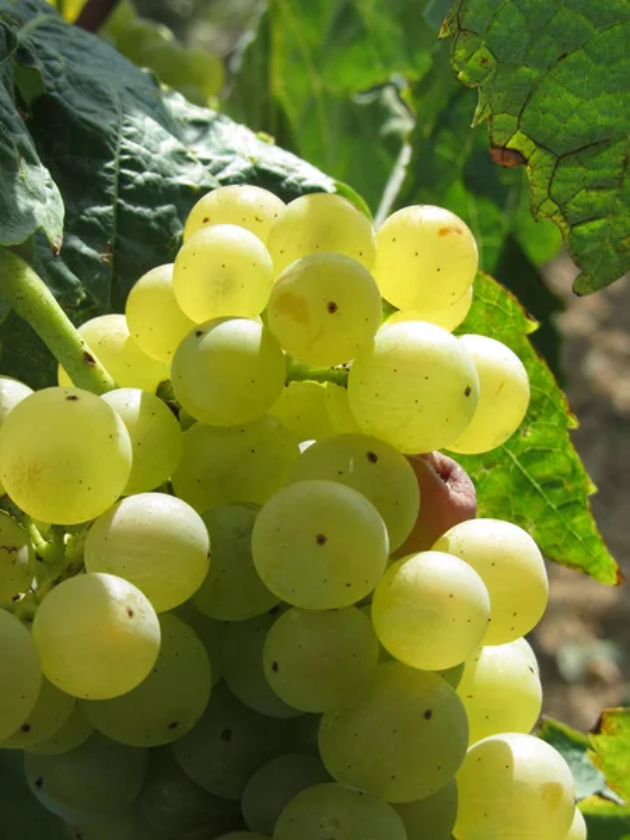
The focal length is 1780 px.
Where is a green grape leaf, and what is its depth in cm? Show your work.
Position in the image: (536, 452)
Endpoints: (480, 273), (573, 567)
Size in pixels = √((573 - 480)² + (567 - 273)²) = 308 px
Actual size ≈ 4.9 cm
Distance from the camera = focal length · actual size / size in pixels = 1780 · 4.9 / 308 = 28.3 cm
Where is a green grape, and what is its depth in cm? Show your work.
Position in the image: (396, 735)
Endpoints: (326, 766), (462, 707)
Size in pixels = √((462 - 326)² + (766 - 707)²) = 148 px
Actual size ≈ 1.7 cm
Distance from the camera = focal length · actual size / size in pixels = 1780 · 1.7 / 148 = 20.4 cm
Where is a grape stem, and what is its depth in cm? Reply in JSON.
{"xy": [317, 373], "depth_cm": 22.6}
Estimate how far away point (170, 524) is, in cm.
20.6
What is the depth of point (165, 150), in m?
0.283
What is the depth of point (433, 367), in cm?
21.5
